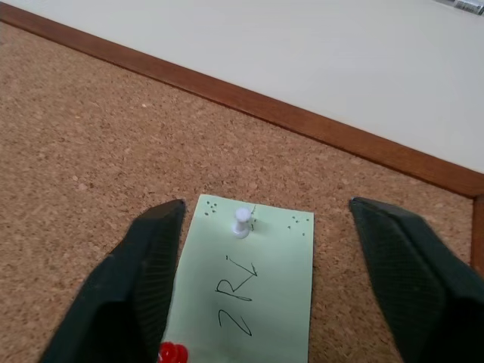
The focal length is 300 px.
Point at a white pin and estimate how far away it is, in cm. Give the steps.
Pixel: (243, 213)
Endpoints: (239, 238), (242, 207)
Span in the image = √((242 - 239)² + (238 - 207)²) = 31 px
Actual span ≈ 1.3 cm
Distance from the camera = focal length · actual span / span in the image = 300 · 1.3 / 31 = 12.6 cm
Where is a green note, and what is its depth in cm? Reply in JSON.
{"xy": [240, 308], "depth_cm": 10.5}
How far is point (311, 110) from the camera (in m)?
0.18
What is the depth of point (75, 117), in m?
0.16
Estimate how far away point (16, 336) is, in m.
0.10
